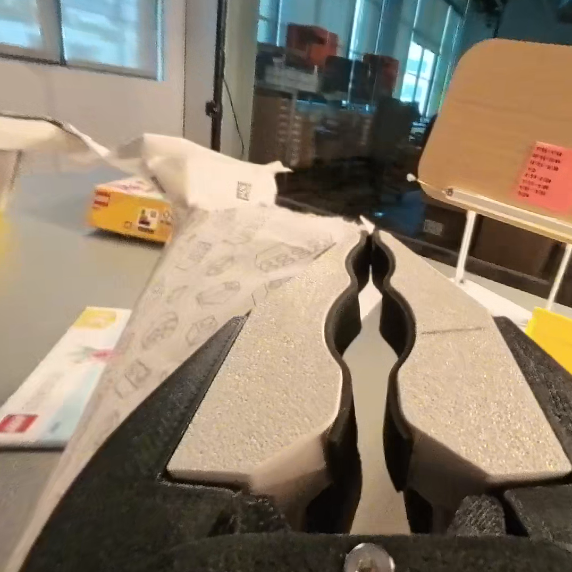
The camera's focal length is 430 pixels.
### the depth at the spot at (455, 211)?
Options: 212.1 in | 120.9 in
120.9 in

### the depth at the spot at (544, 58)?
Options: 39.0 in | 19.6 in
19.6 in

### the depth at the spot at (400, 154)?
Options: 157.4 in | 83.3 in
157.4 in

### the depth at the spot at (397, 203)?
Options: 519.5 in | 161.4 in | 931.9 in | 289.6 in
161.4 in

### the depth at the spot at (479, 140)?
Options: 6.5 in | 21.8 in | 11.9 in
21.8 in

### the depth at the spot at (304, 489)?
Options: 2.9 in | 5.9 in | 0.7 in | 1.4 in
2.9 in

